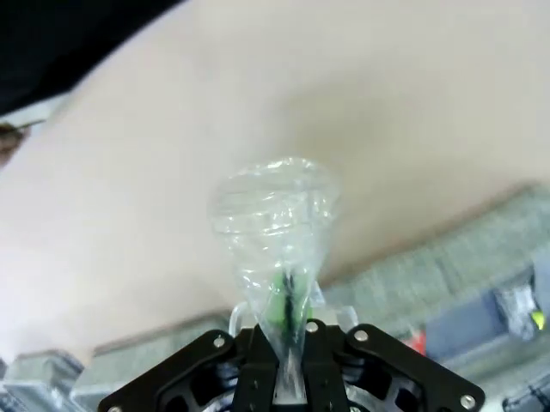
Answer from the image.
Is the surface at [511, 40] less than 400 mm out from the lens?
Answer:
Yes
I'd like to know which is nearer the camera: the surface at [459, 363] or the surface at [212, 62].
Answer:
The surface at [212, 62]
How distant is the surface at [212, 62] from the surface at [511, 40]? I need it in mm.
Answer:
About 254 mm
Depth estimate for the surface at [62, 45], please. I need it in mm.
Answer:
About 213 mm
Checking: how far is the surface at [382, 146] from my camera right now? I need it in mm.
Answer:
About 236 mm
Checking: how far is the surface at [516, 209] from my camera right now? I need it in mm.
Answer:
About 219 mm
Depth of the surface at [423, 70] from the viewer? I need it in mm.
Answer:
About 205 mm
